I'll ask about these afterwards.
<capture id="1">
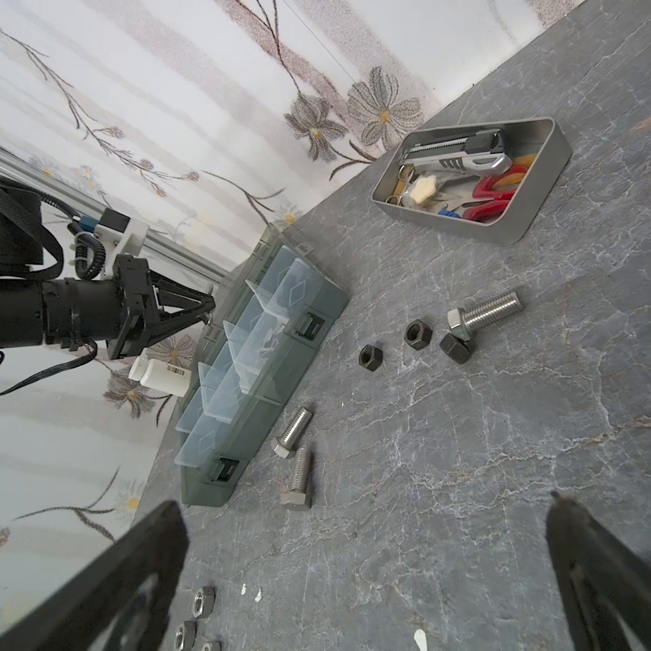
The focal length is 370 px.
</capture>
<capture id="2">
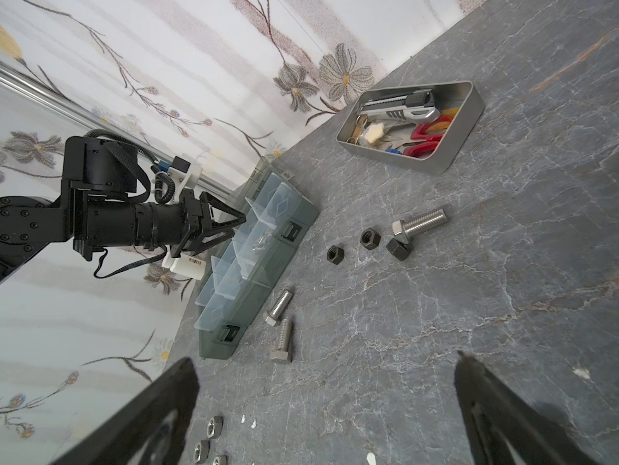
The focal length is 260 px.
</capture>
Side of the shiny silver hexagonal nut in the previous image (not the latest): left.
